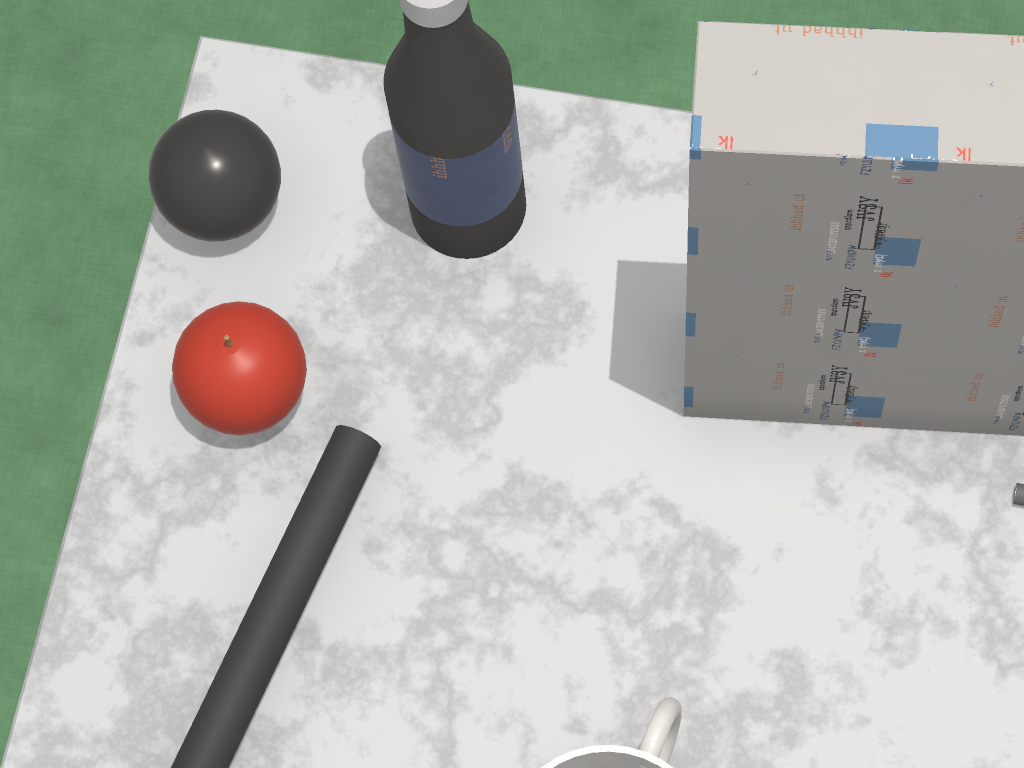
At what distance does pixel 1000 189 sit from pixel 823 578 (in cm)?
29.1

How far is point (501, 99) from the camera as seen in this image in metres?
1.192

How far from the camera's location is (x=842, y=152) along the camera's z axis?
1.000 meters

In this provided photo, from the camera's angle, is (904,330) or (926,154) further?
(904,330)

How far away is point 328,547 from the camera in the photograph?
124.8 cm

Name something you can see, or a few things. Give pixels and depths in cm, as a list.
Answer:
- bottle (455,130): 118.8 cm

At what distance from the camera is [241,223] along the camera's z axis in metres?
1.291

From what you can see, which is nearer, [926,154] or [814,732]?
[926,154]

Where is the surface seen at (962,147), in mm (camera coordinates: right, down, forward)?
(174, -91, 998)

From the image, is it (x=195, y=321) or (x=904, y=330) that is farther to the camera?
(x=195, y=321)

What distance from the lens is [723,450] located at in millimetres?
1274

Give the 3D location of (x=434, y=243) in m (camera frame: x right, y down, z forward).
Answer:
(-0.039, -0.071, 1.313)

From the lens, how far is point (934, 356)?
3.877ft

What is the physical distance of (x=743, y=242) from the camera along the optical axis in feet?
3.549

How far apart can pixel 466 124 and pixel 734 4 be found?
3.777 ft

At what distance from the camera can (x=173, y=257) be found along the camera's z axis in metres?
1.328

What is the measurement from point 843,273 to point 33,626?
1176 millimetres

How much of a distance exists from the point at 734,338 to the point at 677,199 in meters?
0.163
